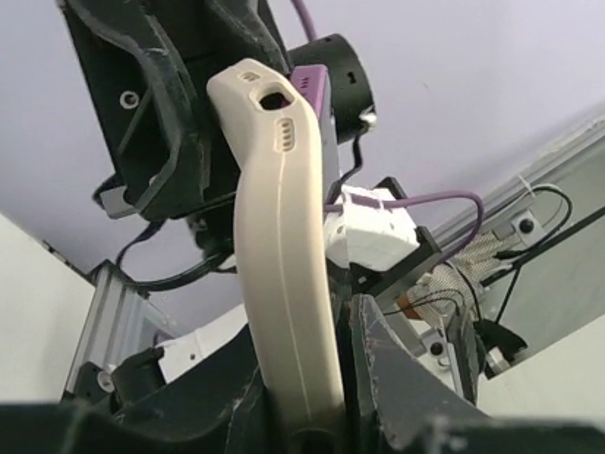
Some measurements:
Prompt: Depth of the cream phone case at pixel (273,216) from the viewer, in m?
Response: 0.079 meters

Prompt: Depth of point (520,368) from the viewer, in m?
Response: 2.706 meters

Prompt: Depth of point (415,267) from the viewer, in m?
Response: 0.555 meters

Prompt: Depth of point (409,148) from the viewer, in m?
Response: 0.863 meters

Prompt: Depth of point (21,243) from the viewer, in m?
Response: 0.777 meters

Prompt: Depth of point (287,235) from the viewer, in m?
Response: 0.078 meters

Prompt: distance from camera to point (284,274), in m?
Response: 0.078 meters

